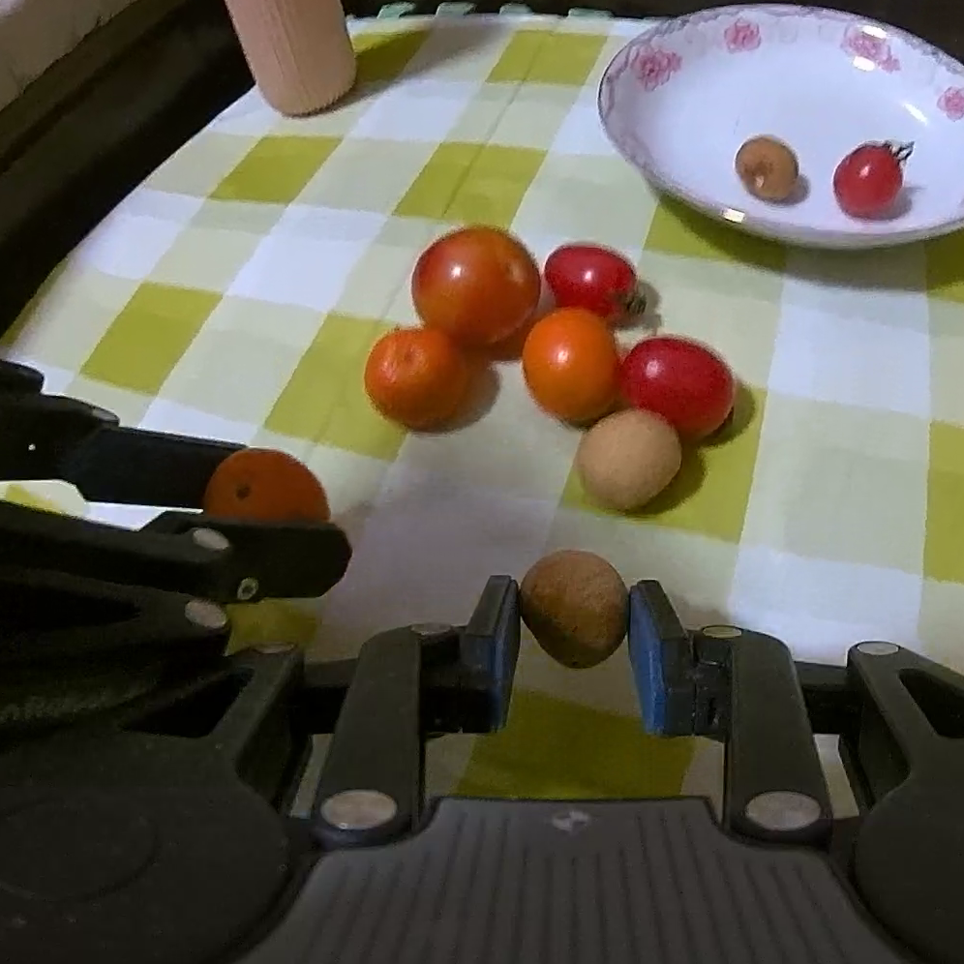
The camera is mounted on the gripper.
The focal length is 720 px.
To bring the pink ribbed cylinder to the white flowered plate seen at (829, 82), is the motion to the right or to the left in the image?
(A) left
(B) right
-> (B)
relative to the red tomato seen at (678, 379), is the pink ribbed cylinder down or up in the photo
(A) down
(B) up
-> (B)
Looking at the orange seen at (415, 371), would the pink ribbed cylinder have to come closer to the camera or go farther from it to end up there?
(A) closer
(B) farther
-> (A)
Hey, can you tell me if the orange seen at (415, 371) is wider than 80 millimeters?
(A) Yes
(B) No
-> (B)
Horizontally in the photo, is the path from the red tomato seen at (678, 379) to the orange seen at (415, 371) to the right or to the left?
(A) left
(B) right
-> (A)
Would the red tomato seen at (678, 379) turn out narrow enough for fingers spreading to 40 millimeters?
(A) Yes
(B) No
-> (A)
